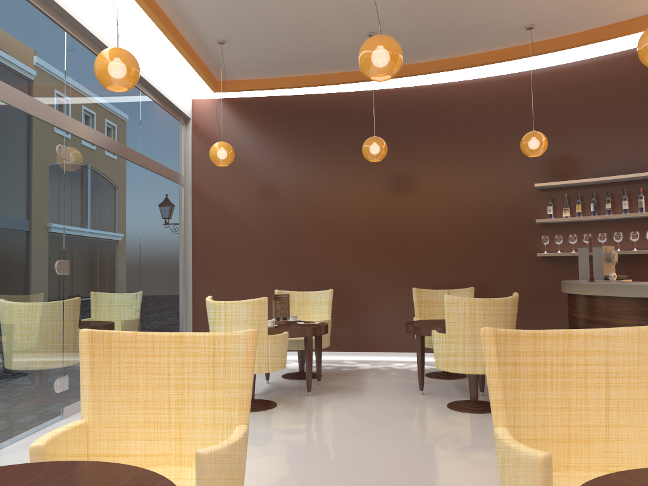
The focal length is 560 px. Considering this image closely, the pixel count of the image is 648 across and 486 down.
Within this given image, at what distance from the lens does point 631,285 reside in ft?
13.9

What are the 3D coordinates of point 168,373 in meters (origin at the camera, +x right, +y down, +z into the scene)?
(-0.64, 0.54, 2.30)

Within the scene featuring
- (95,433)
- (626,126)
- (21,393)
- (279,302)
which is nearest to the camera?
(95,433)

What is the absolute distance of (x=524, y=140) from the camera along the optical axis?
630 centimetres

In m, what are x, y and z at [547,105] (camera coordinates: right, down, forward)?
(2.85, -1.76, 7.17)

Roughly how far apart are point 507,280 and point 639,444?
17.7 ft

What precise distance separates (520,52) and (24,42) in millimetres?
5494

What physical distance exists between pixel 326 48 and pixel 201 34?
5.02 feet

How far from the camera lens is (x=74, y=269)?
505cm

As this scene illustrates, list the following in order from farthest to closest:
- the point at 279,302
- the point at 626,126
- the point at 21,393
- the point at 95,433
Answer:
the point at 626,126
the point at 279,302
the point at 21,393
the point at 95,433

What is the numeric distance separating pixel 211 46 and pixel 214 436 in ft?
18.8

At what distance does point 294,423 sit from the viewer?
15.0 ft

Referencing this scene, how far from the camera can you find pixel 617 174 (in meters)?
6.69

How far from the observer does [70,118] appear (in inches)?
197

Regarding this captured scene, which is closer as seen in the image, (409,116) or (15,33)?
(15,33)

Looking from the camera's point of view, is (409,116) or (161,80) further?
(409,116)

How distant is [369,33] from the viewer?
6559 mm

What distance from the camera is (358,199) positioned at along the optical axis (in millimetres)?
7949

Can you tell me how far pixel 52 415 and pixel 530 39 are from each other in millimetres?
6517

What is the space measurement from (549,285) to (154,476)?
647 cm

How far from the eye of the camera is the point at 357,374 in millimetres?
6691

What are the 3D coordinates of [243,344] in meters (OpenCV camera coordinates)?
(-0.30, 0.38, 2.09)

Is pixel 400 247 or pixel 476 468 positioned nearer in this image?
pixel 476 468
